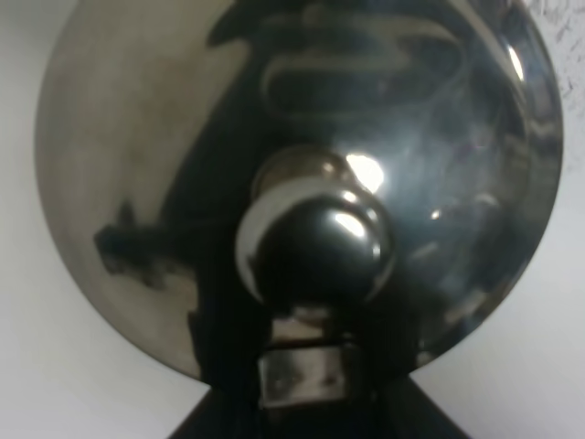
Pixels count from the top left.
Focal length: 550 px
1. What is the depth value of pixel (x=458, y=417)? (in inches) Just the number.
10.4
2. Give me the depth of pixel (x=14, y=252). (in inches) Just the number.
9.9
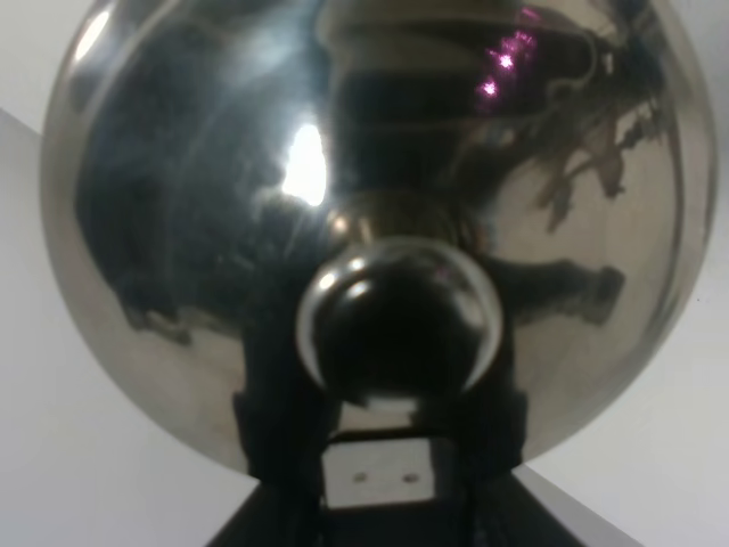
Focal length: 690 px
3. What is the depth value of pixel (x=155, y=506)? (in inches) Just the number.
16.9
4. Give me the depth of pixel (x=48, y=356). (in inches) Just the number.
17.0
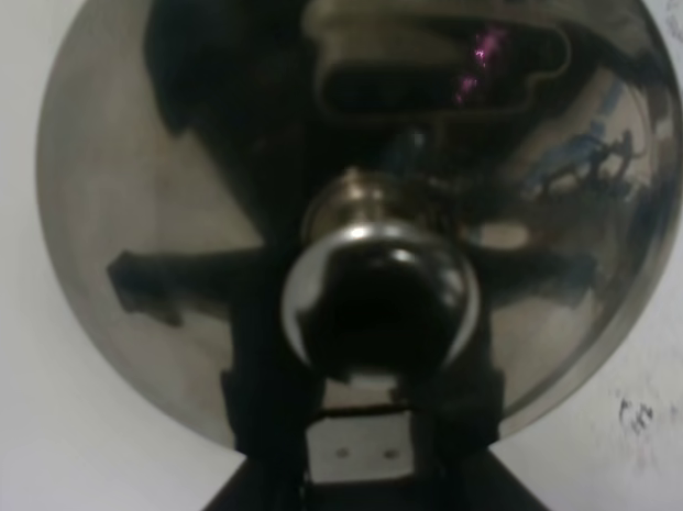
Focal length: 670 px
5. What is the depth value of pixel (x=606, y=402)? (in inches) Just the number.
8.3
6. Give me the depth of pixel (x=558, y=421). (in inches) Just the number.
8.6
